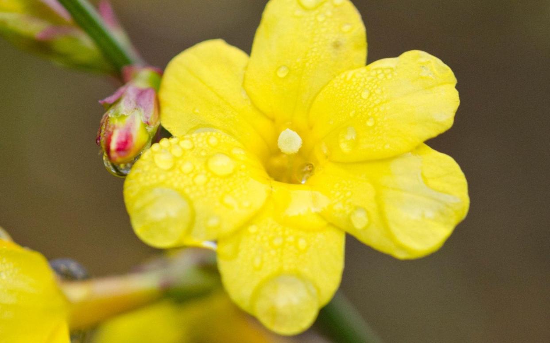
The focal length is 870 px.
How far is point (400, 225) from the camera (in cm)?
6.1
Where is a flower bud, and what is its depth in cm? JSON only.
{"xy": [129, 119], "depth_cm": 6.4}
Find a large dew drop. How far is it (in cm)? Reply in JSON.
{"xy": [286, 304], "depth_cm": 5.7}
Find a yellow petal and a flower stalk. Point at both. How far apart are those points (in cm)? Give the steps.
Yellow petal: pixel (397, 200), depth ~ 6.2 cm
Flower stalk: pixel (139, 288), depth ~ 7.6 cm
Offset across the image ~ 2.2 cm
Depth offset = 7.6 - 6.2 = 1.4 cm
Straight-line distance = sqrt(offset across the image**2 + depth offset**2) = sqrt(2.2**2 + 1.4**2) = 2.6 cm
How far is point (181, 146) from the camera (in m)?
0.063
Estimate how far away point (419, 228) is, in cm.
6.0
